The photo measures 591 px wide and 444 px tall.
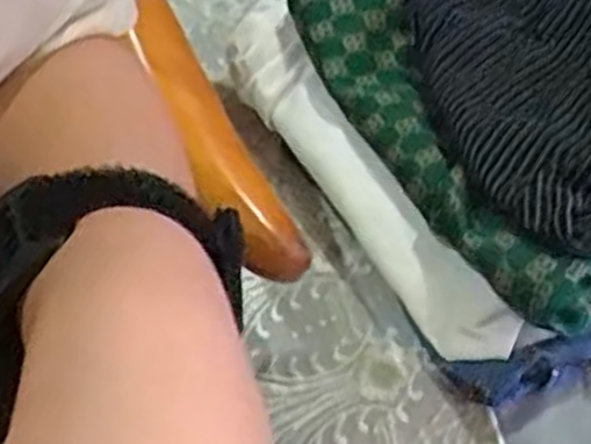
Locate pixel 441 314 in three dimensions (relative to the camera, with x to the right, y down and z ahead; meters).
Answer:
(0.071, 0.045, 0.423)

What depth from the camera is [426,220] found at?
44.0cm

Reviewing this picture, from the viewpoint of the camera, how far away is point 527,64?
18.38 inches

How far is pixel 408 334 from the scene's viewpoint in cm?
44.0

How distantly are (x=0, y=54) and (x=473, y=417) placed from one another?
0.877 ft

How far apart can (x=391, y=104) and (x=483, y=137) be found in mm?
66

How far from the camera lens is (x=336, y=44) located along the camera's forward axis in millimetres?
494

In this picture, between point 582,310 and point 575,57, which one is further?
point 575,57

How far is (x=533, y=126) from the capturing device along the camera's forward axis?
0.422 metres

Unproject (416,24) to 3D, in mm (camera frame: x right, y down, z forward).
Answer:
(68, -110, 493)

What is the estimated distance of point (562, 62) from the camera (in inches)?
18.19

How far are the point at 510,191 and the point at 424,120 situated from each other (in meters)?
0.079

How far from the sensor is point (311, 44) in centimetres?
49.8

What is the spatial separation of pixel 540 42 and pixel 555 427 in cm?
20.7

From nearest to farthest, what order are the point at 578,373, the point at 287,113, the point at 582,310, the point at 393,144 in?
1. the point at 582,310
2. the point at 578,373
3. the point at 393,144
4. the point at 287,113

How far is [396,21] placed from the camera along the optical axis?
0.496 metres

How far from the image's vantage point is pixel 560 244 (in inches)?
14.53

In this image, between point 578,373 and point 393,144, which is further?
point 393,144

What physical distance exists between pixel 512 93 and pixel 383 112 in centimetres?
6.8

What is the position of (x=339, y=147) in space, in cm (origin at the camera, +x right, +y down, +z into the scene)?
(2.4, -4.1, 48.1)

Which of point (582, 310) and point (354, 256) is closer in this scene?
point (582, 310)

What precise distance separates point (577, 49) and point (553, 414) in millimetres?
195

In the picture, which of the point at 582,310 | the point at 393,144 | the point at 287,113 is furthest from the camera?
the point at 287,113
